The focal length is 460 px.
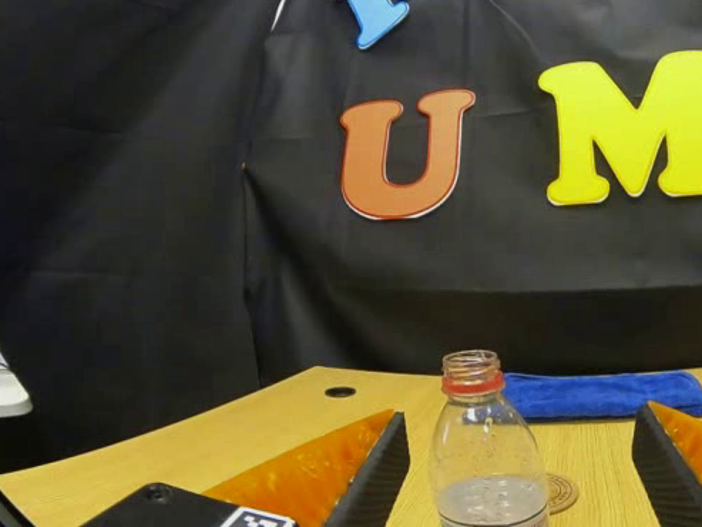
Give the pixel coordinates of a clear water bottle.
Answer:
[491,504]

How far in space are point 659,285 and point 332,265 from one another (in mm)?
610

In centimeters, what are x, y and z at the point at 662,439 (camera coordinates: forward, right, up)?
(9.9, 8.3, -6.1)

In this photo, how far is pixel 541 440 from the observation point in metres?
0.459

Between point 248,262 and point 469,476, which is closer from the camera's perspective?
point 469,476

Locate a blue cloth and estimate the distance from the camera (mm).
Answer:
(604, 395), 512 mm

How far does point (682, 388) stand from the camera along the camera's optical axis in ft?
1.527

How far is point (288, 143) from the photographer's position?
3.344 ft

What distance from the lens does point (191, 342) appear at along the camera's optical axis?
92.3 cm

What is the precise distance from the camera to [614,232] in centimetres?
62.6

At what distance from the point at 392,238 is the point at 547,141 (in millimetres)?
345

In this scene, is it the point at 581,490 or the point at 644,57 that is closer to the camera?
the point at 581,490

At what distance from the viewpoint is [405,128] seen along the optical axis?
0.866 m

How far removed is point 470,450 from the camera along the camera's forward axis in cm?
18.7

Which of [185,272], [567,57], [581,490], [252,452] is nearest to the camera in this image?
[581,490]

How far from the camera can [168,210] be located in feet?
3.031

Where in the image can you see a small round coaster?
[557,492]

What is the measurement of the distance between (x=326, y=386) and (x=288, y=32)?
1006 mm

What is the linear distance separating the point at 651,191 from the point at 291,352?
0.822 metres

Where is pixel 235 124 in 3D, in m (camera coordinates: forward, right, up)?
(1.047, -0.303, 0.361)
